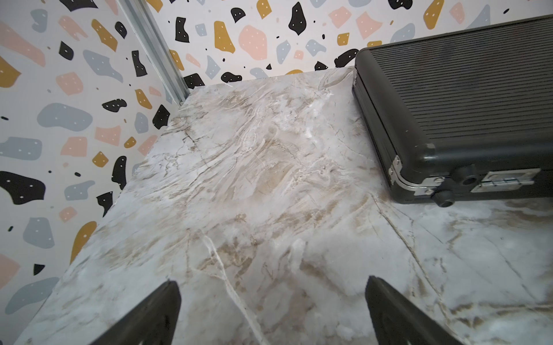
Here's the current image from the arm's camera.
> What's the range from the camera to the black ribbed case near (464, 114)?
1) 15.4 cm 2) 7.9 cm
1)
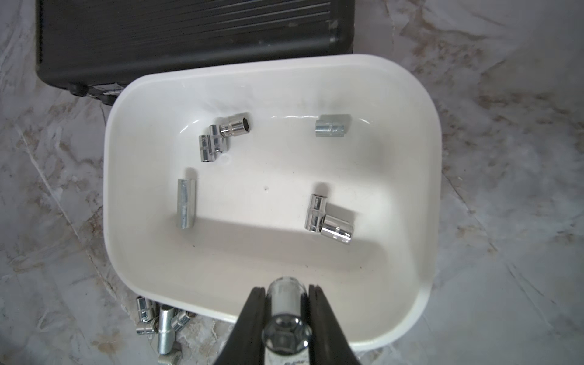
> What's the range from the camera to the chrome socket near (286, 335)?
1) 7.0 cm 2) 15.1 cm
1)
